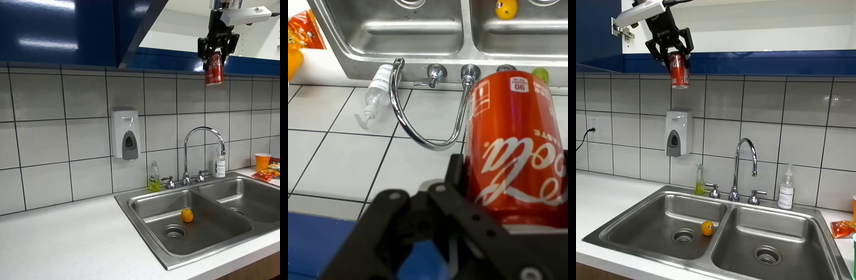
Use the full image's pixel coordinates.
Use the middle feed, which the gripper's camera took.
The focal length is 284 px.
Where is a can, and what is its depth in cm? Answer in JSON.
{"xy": [516, 117], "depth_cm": 14.8}
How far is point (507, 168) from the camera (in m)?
0.133
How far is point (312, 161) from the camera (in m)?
0.764
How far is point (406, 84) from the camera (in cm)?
90.8
